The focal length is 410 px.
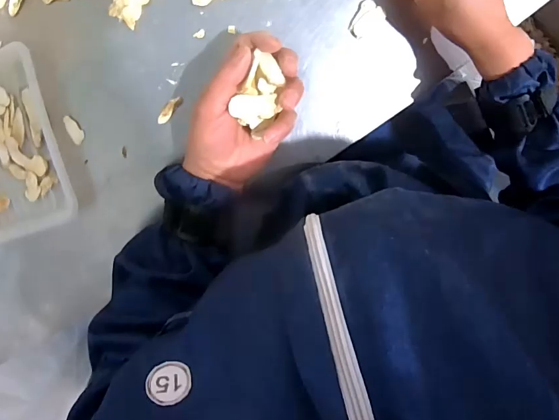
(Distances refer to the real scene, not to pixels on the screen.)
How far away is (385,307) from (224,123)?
203 millimetres

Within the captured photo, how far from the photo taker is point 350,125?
0.390 m

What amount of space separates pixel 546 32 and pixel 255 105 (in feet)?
2.878

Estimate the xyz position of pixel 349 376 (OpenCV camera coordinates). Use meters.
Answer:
(0.035, 0.084, 0.191)

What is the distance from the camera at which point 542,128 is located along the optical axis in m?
0.291

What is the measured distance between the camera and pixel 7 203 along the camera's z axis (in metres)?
0.404

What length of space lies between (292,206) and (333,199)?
0.038 metres

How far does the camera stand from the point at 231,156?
13.94 inches

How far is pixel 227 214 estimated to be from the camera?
372mm

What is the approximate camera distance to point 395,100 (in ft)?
1.240

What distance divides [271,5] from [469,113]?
0.213m

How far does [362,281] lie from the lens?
0.726ft

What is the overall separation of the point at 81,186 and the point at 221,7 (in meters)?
0.243

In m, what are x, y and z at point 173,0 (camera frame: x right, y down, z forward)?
(-0.103, -0.200, 0.348)

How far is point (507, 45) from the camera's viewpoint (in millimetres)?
277

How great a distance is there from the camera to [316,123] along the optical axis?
15.49 inches

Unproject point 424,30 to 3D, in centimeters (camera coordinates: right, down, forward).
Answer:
(15.0, -17.5, 36.3)
